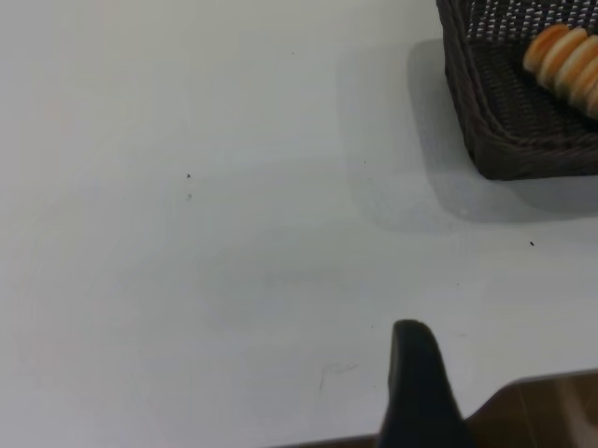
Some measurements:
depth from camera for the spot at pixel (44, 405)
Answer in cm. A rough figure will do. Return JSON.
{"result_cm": 42}
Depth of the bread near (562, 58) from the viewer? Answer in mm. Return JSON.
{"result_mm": 482}
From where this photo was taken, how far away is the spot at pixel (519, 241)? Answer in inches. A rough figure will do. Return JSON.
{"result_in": 18}
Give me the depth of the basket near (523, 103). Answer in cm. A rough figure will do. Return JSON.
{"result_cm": 51}
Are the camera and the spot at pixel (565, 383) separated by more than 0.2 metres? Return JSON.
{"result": true}
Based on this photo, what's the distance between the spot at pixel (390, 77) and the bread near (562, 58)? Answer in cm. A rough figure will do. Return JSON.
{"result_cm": 15}
